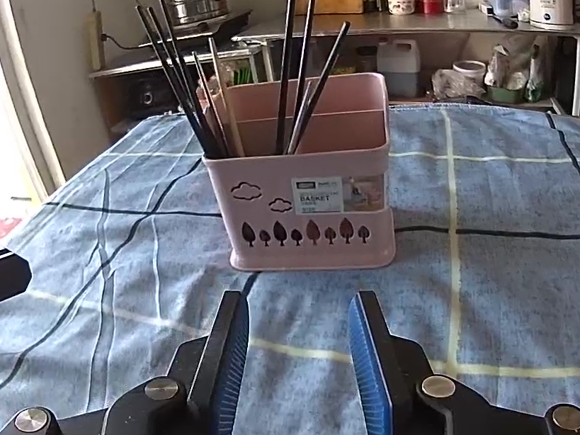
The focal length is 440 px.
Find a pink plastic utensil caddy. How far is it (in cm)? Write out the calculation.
Pixel: (311, 207)
Endpoints: (210, 178), (386, 169)
Span in pixels = sqrt((386 - 210)**2 + (178 - 169)**2) = 176 px
Actual span ~ 13.9 cm
Depth = focal length * actual span / span in pixels = 440 * 13.9 / 176 = 34.8 cm
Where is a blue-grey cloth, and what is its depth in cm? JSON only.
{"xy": [536, 278], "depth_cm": 31.0}
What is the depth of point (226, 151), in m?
0.372
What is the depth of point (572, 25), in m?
1.040
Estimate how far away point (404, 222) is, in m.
0.409
